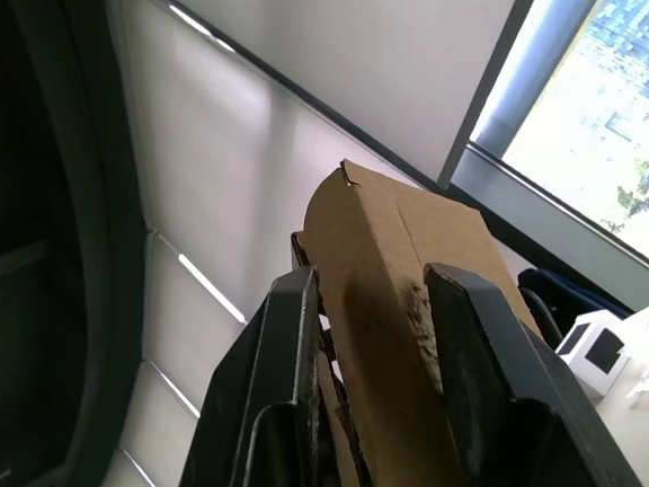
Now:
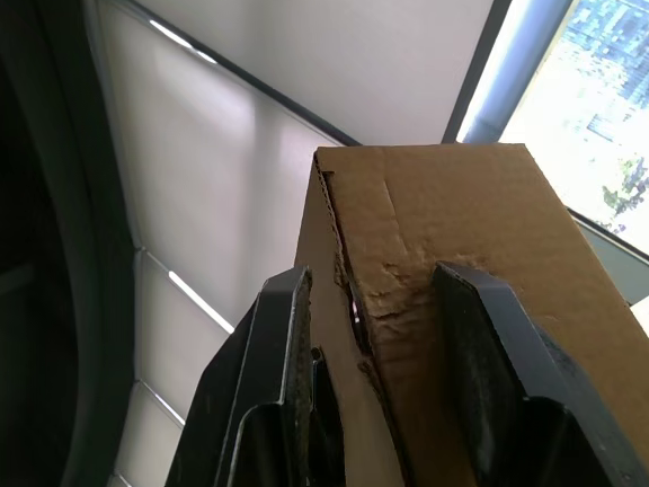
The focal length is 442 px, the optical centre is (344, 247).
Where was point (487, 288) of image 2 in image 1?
on the gripper
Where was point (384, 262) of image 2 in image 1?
moved
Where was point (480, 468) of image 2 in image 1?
on the gripper
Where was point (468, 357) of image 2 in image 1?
on the gripper
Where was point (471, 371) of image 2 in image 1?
on the gripper
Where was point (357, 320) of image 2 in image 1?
moved
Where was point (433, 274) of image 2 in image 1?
on the gripper
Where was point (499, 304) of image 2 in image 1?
on the gripper
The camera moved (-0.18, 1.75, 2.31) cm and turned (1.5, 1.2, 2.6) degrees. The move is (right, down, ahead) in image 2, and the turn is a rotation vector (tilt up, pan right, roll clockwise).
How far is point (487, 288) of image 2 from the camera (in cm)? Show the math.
Same point in image 1: it moves with the camera, so can't triangulate
Estimated depth ≈ 8.1 cm
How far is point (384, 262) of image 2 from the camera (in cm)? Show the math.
Same point in image 1: it moved, so can't triangulate
Estimated depth ≈ 10.3 cm
